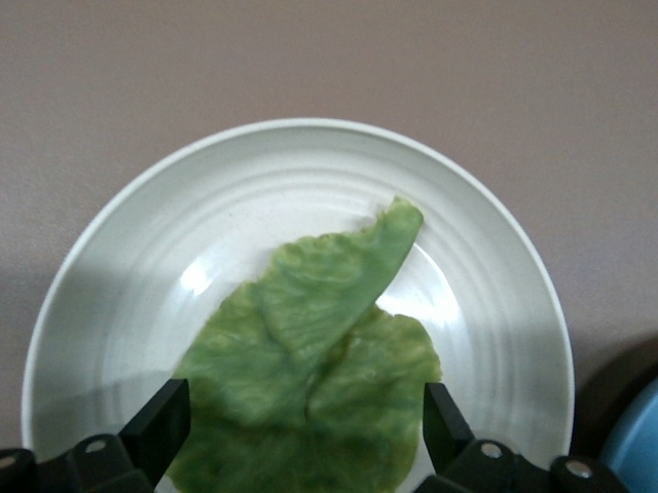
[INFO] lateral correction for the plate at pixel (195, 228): Left
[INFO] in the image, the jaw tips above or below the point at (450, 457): Above
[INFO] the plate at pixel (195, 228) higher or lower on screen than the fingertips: Higher
